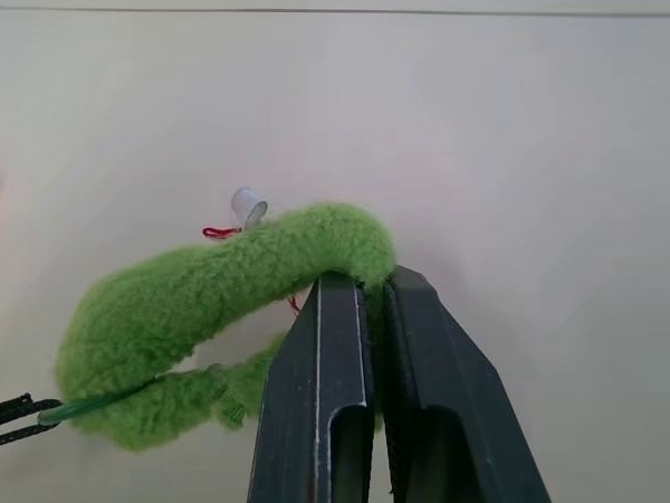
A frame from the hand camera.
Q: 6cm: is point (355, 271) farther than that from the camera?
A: yes
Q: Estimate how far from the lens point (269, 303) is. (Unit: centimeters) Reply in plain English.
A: Looks like 9.1cm.
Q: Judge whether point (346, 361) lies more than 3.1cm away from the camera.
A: yes
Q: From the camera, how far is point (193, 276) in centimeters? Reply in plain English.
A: The depth is 8.8cm.
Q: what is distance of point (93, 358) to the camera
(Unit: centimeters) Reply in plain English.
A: About 8.6cm.
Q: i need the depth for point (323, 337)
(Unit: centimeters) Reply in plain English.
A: Maybe 6.8cm.
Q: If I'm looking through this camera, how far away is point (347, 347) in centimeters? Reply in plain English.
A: The depth is 6.6cm.
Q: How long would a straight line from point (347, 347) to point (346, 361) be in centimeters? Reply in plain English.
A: Just about 0.3cm.
